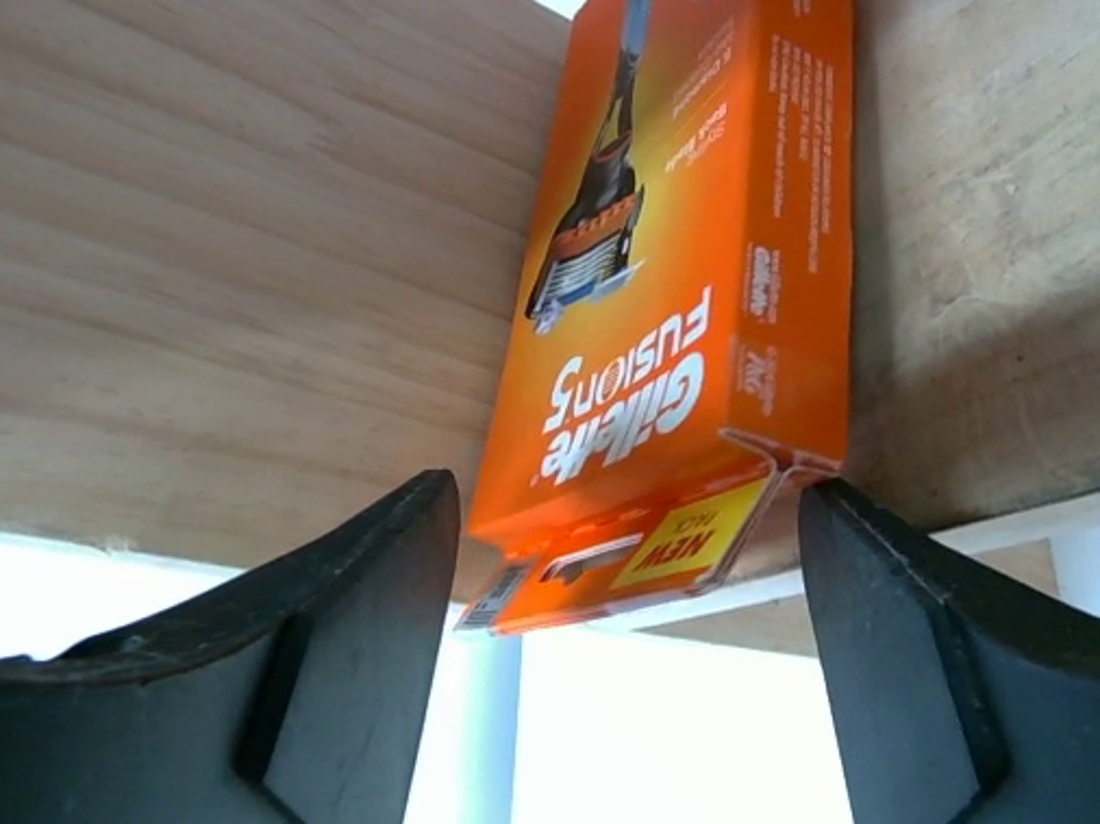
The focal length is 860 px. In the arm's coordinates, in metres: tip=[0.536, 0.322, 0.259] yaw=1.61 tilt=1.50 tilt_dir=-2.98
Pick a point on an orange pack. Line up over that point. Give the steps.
Orange pack: at (675, 379)
Going straight down, the gripper lands at: (625, 482)
Offset right in the picture ~ 0.016 m
Offset up in the picture ~ 0.013 m
Picture right, in the arm's axes = (cos(yaw), sin(yaw)) = (cos(1.61), sin(1.61)) = (-0.039, 0.999)
Picture up, in the arm's axes = (-sin(yaw), cos(yaw)) = (-0.999, -0.039)
Move = offset right * picture right + offset up * picture up = 0.016 * (-0.039, 0.999) + 0.013 * (-0.999, -0.039) = (-0.014, 0.015) m
Target = tip + move = (0.536, 0.322) + (-0.014, 0.015) = (0.522, 0.337) m
Distance to move = sqrt((-0.014)**2 + 0.015**2) = 0.021 m
Already lined up (within 0.02 m)? 0.021 >= 0.02, so no
